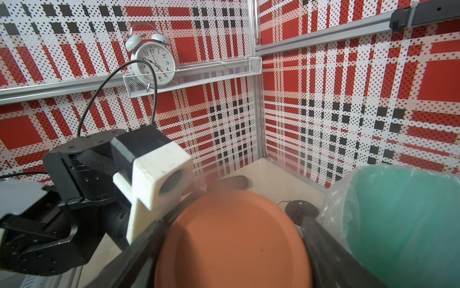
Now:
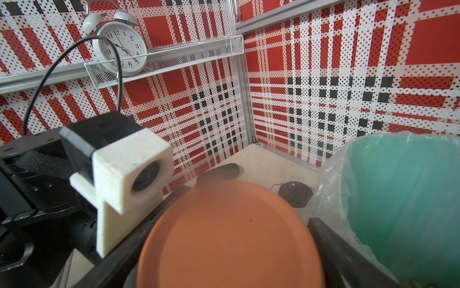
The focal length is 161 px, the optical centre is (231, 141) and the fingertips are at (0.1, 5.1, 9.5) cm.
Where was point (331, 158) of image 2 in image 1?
[339, 182]
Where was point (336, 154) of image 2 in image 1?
[343, 179]
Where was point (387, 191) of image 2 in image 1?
[391, 220]
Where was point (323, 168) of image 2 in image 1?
[329, 191]
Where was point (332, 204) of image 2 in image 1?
[334, 225]
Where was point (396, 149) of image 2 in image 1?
[401, 181]
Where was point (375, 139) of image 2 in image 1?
[380, 169]
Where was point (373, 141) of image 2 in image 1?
[378, 171]
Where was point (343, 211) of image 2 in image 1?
[344, 232]
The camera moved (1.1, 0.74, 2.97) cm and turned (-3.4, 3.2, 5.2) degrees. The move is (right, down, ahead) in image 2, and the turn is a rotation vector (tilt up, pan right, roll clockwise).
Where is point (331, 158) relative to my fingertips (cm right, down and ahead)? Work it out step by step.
Same point in image 1: (339, 182)
Lens distortion: small
With the camera's turn undone = (339, 182) rotated by (3.4, -3.2, -5.2) degrees = (328, 162)
Disparity in y = 162 − 158 = 4 px, too small to triangulate
Depth ≈ 21.1 cm
Right of the camera = (x − centre x) × depth ÷ focal length = (331 − 231) × 21.1 ÷ 161 = 13.1 cm
Down from the camera = (y − centre y) × depth ÷ focal length = (158 − 141) × 21.1 ÷ 161 = 2.2 cm
Offset = (right, down, depth) − fingertips = (13.1, 2.2, 21.1) − (0.1, 5.1, 9.5) = (13.0, -2.9, 11.6) cm
Between the fingers? no
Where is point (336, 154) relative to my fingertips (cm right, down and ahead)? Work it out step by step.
Same point in image 1: (343, 179)
Lens distortion: small
With the camera's turn undone = (343, 179) rotated by (3.4, -3.2, -5.2) degrees = (332, 158)
Disparity in x = 332 − 336 = -4 px, too small to triangulate
Depth ≈ 21.0 cm
Right of the camera = (x − centre x) × depth ÷ focal length = (336 − 231) × 21.0 ÷ 161 = 13.7 cm
Down from the camera = (y − centre y) × depth ÷ focal length = (154 − 141) × 21.0 ÷ 161 = 1.7 cm
Offset = (right, down, depth) − fingertips = (13.7, 1.7, 21.0) − (0.1, 5.1, 9.5) = (13.6, -3.4, 11.5) cm
Between the fingers? no
